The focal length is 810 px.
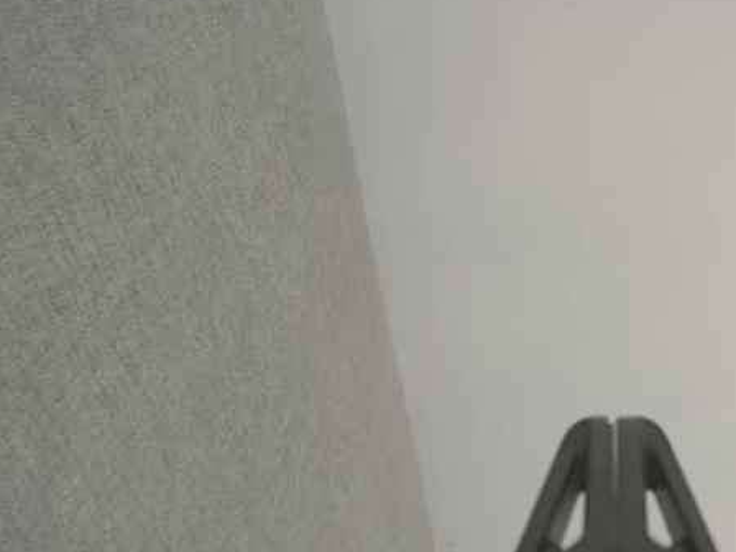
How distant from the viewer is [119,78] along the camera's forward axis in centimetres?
21.4

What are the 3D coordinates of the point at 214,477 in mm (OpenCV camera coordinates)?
(-43, 57, 242)

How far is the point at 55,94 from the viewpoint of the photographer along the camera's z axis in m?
0.20

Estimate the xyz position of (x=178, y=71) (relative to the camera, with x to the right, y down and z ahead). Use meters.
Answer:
(-0.050, -0.055, 0.237)

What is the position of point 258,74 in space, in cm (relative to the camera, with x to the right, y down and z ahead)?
(-3.5, -6.5, 27.8)

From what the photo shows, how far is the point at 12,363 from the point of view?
0.18 metres

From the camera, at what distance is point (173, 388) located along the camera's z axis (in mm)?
226

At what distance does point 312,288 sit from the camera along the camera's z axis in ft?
0.99

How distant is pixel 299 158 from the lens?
1.002 ft

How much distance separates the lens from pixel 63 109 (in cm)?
19.7

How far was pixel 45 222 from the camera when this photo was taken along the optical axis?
0.19 metres

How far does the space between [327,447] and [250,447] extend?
54 millimetres

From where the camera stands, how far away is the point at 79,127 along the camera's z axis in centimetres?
20.1
